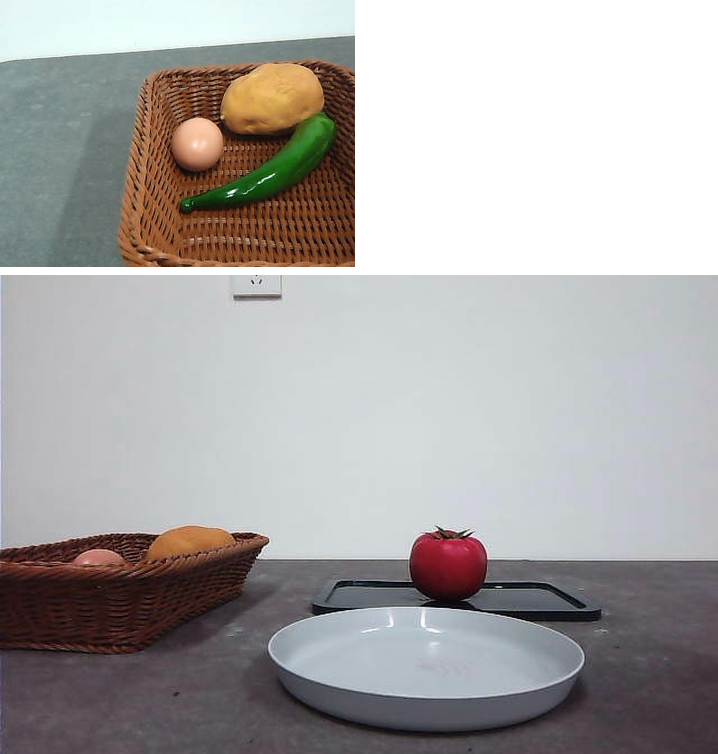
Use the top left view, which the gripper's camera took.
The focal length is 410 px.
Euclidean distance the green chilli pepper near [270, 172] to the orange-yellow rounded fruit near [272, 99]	82 mm
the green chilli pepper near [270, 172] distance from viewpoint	305 mm
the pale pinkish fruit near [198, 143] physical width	44 mm
